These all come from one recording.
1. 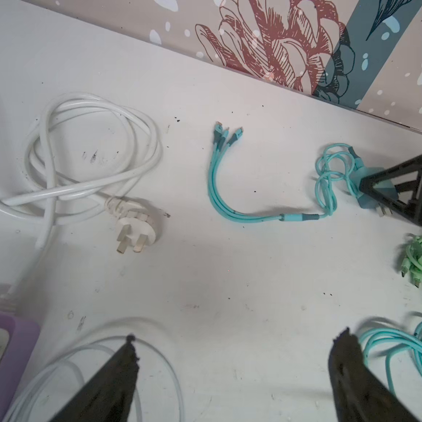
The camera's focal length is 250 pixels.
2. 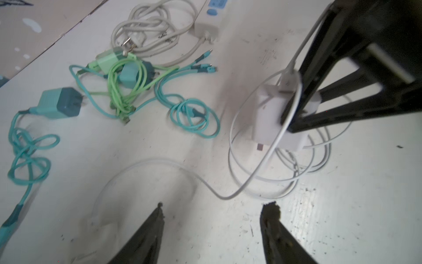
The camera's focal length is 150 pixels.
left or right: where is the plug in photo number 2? Left.
